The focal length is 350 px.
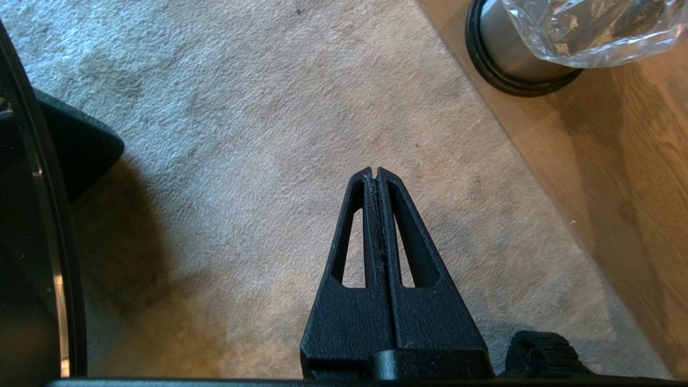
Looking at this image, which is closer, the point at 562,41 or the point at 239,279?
the point at 562,41

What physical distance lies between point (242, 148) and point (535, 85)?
533 mm

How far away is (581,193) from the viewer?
0.640m

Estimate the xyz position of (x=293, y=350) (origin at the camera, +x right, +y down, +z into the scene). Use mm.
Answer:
(-91, 273, 636)

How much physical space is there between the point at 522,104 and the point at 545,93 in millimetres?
43

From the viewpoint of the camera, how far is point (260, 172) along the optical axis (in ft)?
2.070

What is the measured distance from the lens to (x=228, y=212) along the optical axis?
0.631 m

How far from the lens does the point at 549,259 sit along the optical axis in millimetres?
639

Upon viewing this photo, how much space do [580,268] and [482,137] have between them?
0.987ft

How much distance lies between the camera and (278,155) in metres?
0.631

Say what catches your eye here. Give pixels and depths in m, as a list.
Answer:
- grey carpet (258,134): 0.630 m

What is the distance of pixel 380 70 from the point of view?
0.632 meters

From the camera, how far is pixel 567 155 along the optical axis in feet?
2.096

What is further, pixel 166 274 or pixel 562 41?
pixel 166 274

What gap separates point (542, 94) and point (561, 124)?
6.7cm

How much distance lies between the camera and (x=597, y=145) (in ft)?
2.096

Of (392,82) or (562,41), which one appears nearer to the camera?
(562,41)

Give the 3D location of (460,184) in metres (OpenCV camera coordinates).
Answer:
(0.211, -0.029, 0.636)
